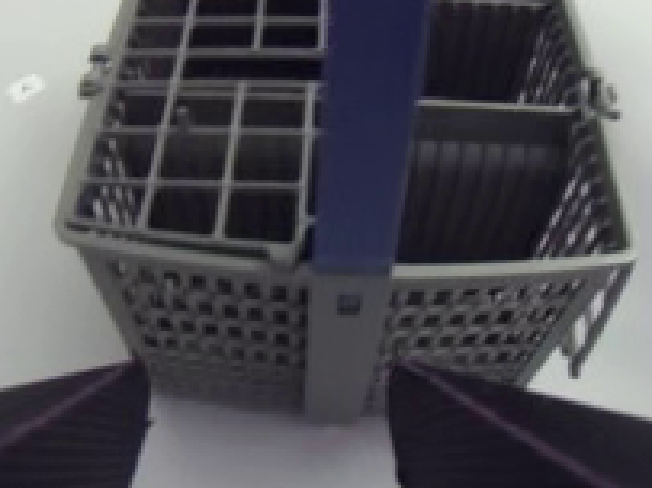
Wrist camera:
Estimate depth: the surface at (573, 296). 19.7 cm from the camera.
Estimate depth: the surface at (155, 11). 22.9 cm from the camera.
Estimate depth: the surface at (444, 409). 8.9 cm from the camera.
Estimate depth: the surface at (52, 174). 32.9 cm from the camera.
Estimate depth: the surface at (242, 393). 26.1 cm from the camera.
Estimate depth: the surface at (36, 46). 37.7 cm from the camera.
